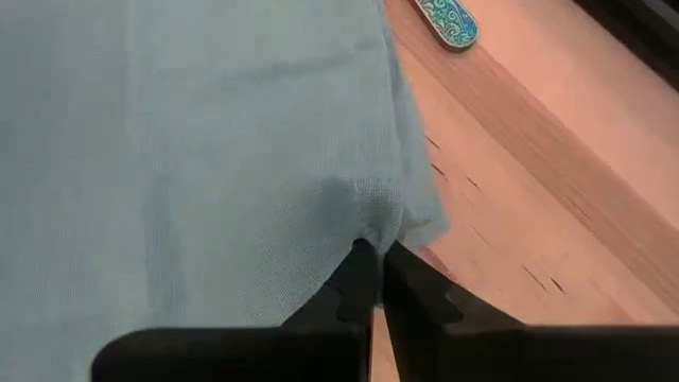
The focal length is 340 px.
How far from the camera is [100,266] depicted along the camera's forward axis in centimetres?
15.6

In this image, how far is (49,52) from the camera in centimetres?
17.3

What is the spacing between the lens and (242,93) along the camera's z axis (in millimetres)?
166

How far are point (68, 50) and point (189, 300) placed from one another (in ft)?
0.464

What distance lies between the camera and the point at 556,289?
0.498 feet

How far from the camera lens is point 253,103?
0.540 feet

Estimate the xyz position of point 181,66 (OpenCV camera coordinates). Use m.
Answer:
(-0.079, -0.063, 0.169)

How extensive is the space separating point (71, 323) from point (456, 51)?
0.221 m

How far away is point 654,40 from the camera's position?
0.531ft

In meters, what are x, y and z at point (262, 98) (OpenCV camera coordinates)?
(-0.038, -0.046, 0.165)

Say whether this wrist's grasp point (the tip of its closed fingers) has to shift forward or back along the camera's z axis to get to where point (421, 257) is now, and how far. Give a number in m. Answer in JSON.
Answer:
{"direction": "forward", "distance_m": 0.046}

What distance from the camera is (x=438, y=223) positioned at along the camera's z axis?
6.19 inches

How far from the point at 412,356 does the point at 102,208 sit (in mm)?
157

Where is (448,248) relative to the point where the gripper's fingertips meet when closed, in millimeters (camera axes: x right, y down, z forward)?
(38, 6, 46)

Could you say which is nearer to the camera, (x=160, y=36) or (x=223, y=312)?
(x=223, y=312)

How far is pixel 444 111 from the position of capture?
6.51 inches

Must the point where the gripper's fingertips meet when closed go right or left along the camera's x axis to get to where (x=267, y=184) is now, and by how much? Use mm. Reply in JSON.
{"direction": "left", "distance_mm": 45}

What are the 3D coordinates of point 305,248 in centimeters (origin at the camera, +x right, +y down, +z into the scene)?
(-1.6, 2.4, 15.3)

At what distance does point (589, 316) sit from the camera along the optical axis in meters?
0.150

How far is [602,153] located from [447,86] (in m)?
0.079

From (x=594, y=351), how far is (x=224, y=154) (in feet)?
0.506

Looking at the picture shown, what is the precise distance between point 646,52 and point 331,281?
19.6 cm

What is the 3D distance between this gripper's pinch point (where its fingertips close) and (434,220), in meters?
0.058
